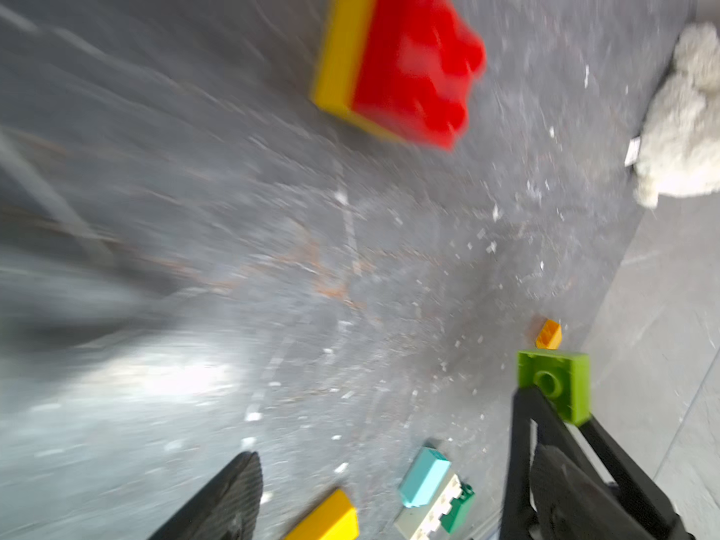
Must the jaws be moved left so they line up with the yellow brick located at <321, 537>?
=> Yes.
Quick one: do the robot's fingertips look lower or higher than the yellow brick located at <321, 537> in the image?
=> In the image, the robot's fingertips appear higher than the yellow brick located at <321, 537>.
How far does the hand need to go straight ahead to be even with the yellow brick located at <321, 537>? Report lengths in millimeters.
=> In the gripper's forward direction, the gap from the tips to the yellow brick located at <321, 537> measures 43mm.
